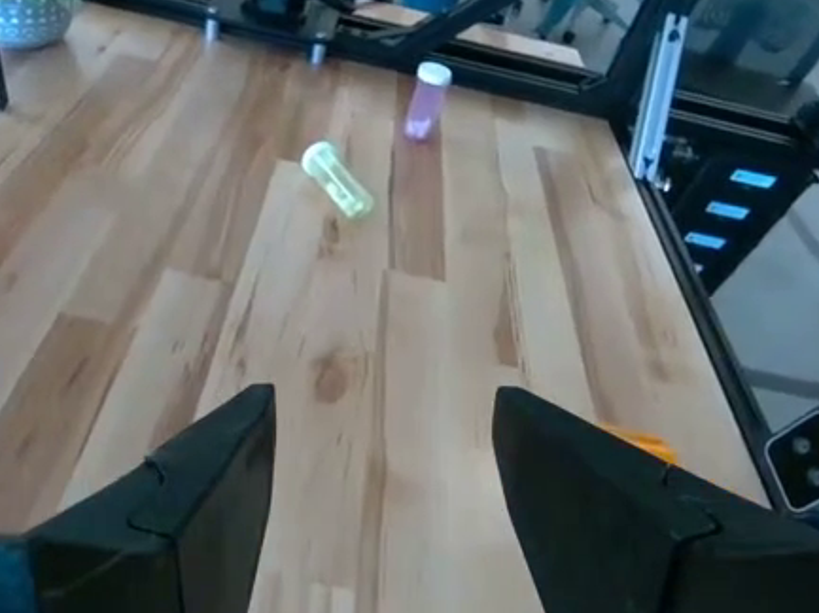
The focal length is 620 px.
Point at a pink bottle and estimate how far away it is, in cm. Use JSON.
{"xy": [432, 70], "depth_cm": 49.7}
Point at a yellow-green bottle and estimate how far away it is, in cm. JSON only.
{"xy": [326, 169], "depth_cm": 45.1}
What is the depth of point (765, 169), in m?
0.642
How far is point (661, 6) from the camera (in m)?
0.555
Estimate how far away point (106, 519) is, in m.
0.061
